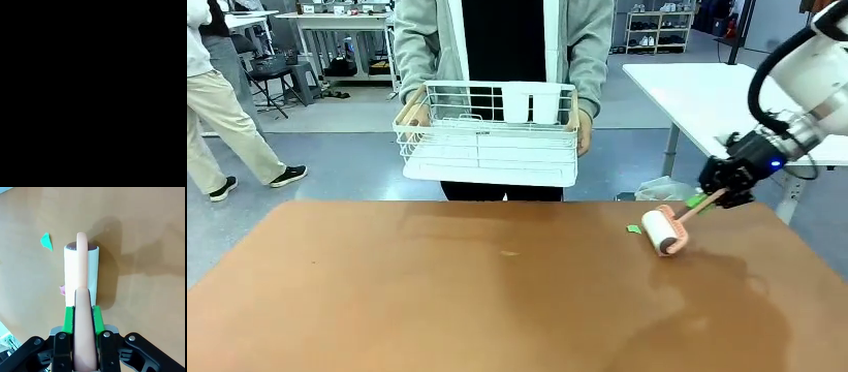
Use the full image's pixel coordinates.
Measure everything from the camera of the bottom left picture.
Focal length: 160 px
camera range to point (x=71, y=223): 24.0 centimeters
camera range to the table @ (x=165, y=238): 16.3 centimeters
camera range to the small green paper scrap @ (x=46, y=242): 28.8 centimeters
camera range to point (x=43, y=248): 30.4 centimeters
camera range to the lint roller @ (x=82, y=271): 17.6 centimeters
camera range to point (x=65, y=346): 10.1 centimeters
